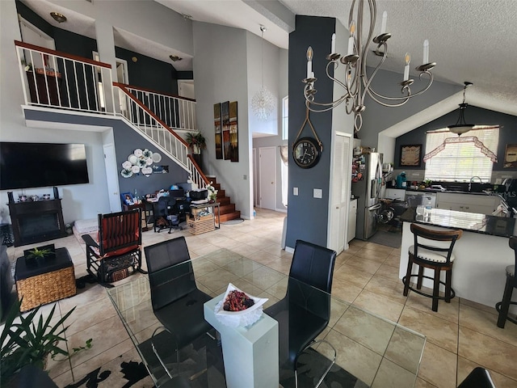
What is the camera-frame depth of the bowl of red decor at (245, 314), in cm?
123.2
